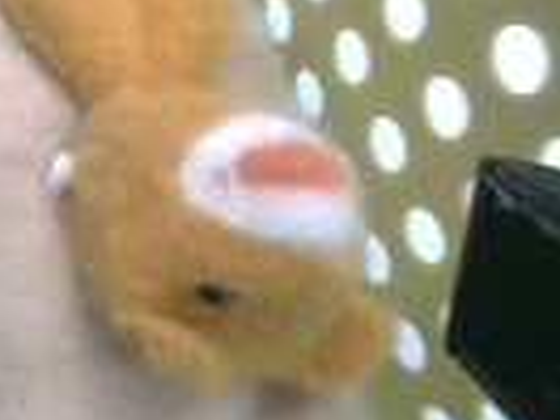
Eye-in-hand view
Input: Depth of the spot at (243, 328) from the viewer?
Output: It's about 11.3 centimetres away.
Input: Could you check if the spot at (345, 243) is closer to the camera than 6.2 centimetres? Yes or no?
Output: No.
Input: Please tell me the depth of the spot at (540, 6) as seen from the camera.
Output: Approximately 11.9 centimetres.
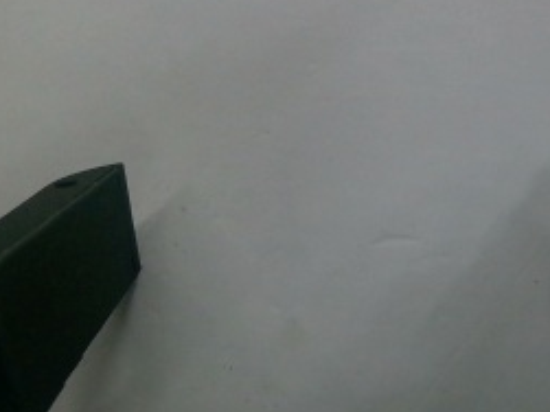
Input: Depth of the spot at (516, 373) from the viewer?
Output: It's about 8.6 centimetres away.
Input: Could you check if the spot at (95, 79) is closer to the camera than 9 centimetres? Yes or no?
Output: No.
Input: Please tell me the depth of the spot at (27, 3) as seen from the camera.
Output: Approximately 13.3 centimetres.
